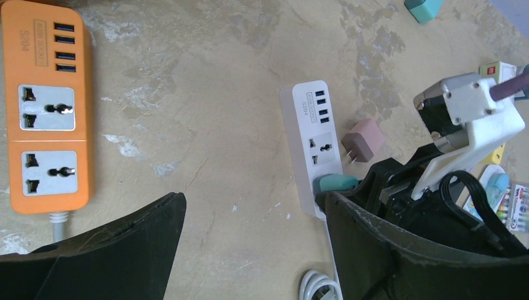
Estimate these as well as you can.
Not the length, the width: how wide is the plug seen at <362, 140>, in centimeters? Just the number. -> 5.3
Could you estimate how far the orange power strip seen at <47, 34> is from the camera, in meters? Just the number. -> 0.200
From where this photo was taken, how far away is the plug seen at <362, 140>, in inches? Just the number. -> 13.5
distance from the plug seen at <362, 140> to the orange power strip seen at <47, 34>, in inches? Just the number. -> 12.9
